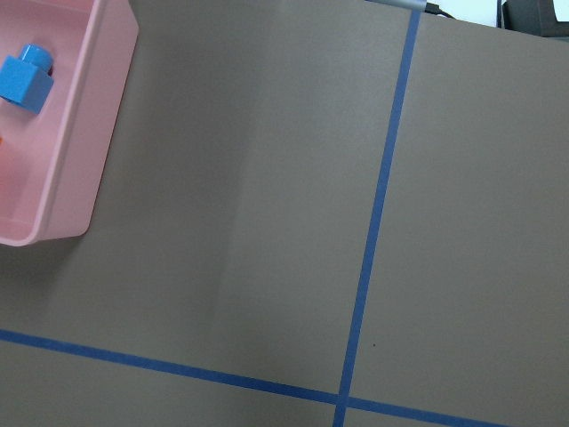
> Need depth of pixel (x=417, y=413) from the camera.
39.3 cm from the camera.
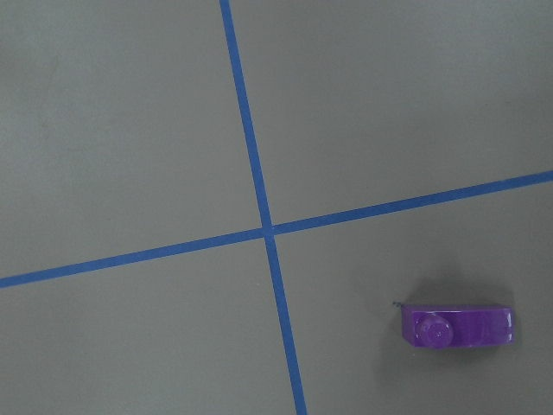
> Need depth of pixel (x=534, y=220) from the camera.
38.1 cm from the camera.
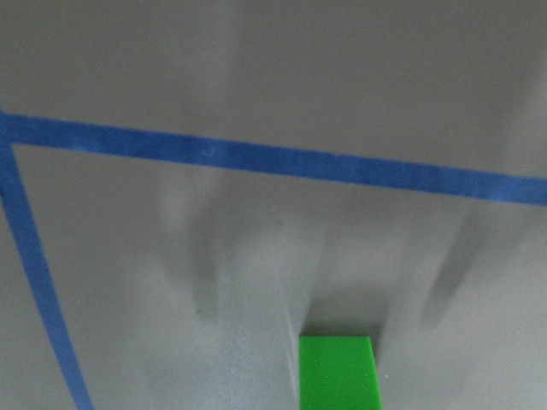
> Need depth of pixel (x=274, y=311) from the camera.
16.8 cm from the camera.
